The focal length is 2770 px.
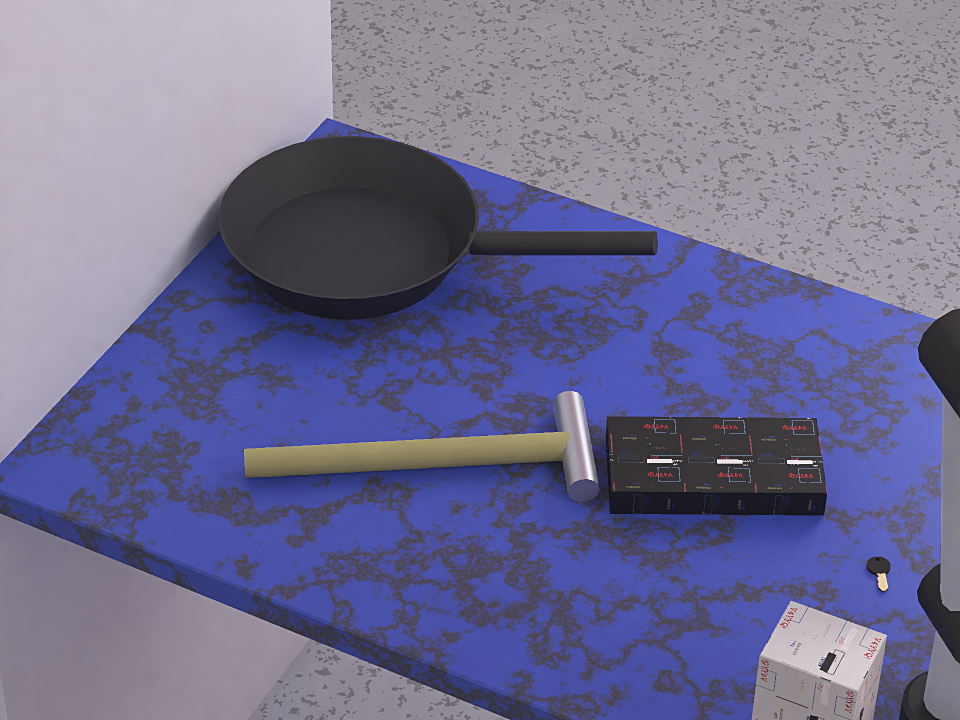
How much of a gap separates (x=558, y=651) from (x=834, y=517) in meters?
0.282

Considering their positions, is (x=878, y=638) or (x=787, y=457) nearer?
(x=878, y=638)

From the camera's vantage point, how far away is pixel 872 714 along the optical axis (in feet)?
6.887

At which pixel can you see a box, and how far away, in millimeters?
(715,466), 2330 millimeters

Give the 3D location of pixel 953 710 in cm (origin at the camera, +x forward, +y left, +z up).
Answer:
(210.3, -36.0, -26.7)

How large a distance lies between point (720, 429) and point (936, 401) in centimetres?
21.1

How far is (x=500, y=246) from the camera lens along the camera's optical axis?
252.0cm

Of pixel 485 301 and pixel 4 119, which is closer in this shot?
pixel 4 119

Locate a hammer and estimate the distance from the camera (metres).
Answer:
(448,452), 2.346 metres

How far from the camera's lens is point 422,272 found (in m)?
2.551

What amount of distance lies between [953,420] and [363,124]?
6.796 ft

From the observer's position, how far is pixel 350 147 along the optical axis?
2.636m

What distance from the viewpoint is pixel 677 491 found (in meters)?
2.307

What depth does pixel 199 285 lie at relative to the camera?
8.327 ft

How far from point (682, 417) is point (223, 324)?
432 millimetres

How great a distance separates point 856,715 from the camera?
6.670 ft

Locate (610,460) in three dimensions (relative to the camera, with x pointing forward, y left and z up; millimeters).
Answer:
(2334, -110, -85)

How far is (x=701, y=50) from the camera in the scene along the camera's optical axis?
4.026 metres

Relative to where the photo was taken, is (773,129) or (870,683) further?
(773,129)
